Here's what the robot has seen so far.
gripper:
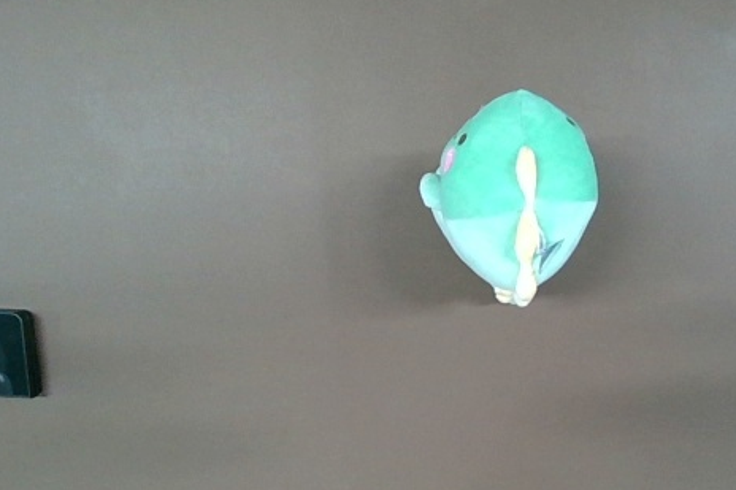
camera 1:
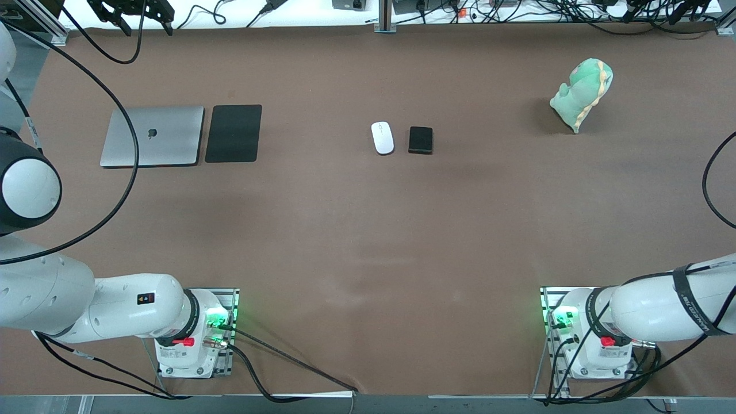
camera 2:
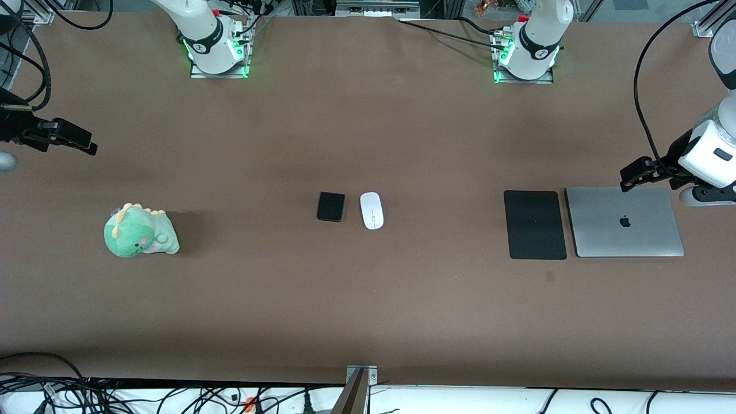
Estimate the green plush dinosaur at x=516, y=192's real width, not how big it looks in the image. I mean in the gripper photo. roughly 107mm
